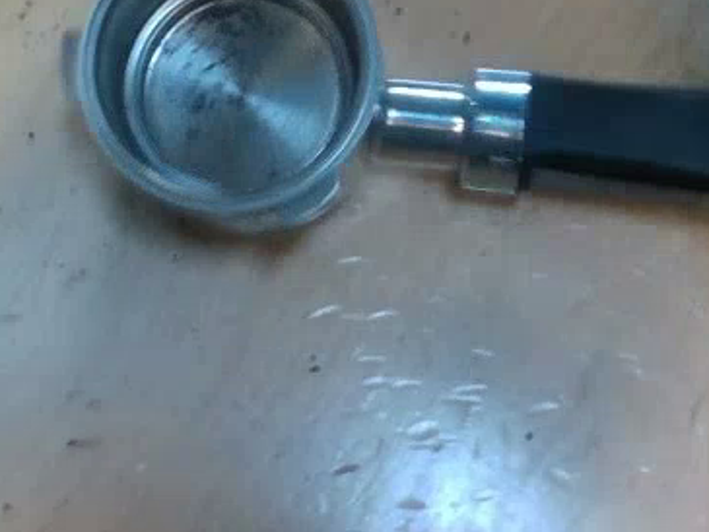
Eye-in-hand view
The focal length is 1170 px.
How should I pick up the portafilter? Grip it firmly by the black handle and keep the metal basket level.
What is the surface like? A brownish, scuffed, shiny surface
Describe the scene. A metal portafilter with a black handle lies at the top of the view, its round basket open and with a few dark specks inside. The brownish surface below it has pale marks, dark specks and a bright patch of reflected light.
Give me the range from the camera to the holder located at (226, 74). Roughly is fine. ~27cm
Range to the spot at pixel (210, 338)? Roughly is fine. ~25cm
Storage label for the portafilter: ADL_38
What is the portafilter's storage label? ADL_38
